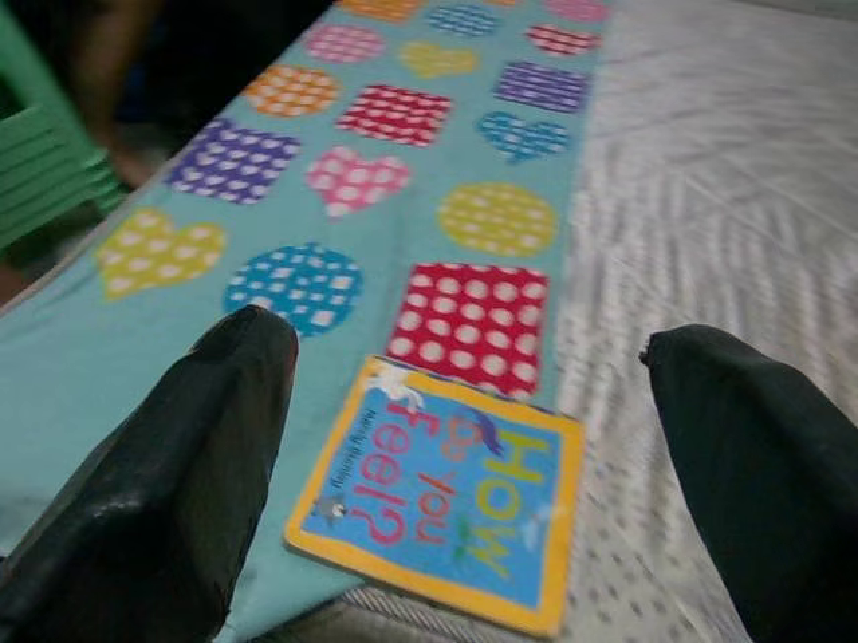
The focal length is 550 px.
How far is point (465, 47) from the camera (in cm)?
90.0
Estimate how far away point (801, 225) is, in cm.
65.1
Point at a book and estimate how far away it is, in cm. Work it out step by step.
Location: (439, 494)
Endpoints: (323, 450), (571, 533)
Size in pixels = √((571 − 323)² + (533 − 450)²) = 262 px
Actual size ≈ 18.6 cm
Depth = focal length × actual size / size in pixels = 550 × 18.6 / 262 = 39.0 cm
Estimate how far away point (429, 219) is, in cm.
60.7
